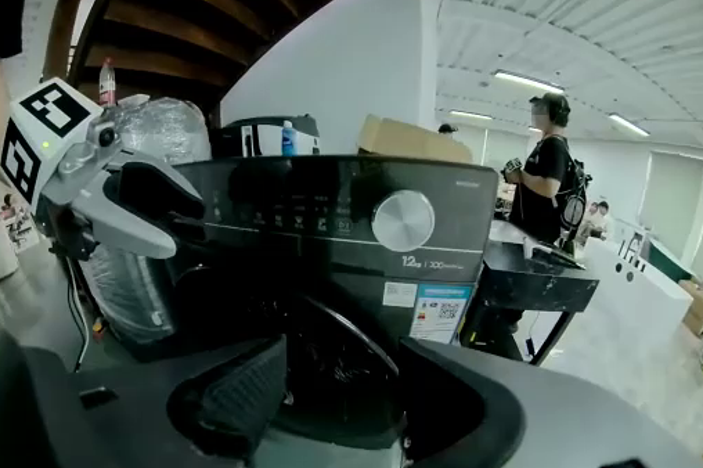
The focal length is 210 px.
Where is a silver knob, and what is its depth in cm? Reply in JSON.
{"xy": [402, 220], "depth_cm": 20.6}
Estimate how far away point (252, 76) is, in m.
1.41
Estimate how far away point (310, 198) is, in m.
0.24
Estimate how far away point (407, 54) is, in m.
1.20
